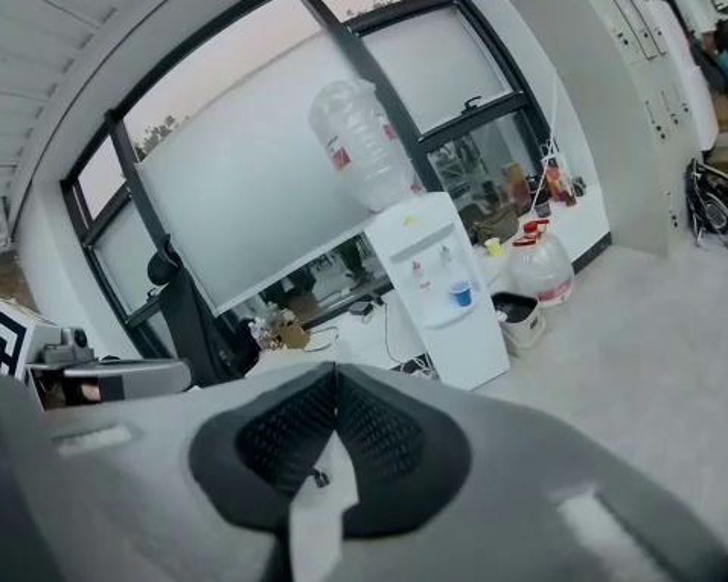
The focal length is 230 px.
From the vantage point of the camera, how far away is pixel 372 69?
963 millimetres

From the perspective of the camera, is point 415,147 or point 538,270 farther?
point 415,147

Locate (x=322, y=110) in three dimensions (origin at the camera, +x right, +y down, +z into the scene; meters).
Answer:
(-0.126, -0.597, 0.614)

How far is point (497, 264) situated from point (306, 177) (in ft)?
3.81

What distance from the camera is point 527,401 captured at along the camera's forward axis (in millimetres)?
850

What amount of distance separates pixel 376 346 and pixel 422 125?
4.221ft

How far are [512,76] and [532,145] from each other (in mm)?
494

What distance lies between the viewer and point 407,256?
0.79m

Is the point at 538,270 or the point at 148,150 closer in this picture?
the point at 538,270

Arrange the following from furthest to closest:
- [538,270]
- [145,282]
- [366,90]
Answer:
[145,282], [538,270], [366,90]

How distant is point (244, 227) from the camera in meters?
1.29

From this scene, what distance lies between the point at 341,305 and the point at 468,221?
37.51 inches

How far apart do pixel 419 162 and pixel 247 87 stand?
1.18 metres

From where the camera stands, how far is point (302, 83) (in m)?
1.00

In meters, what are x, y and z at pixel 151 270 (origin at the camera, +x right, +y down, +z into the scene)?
(-0.994, -0.061, 0.820)

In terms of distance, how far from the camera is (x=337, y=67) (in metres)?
0.98

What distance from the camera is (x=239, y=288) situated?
1.45 meters

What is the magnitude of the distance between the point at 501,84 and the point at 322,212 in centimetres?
149.9

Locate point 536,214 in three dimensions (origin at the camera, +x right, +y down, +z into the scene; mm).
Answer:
(1053, -419, 1194)

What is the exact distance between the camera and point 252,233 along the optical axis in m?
1.31

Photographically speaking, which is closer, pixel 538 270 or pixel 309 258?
pixel 538 270

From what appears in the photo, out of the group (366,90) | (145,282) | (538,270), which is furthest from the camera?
(145,282)

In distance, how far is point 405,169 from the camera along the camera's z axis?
0.71 m
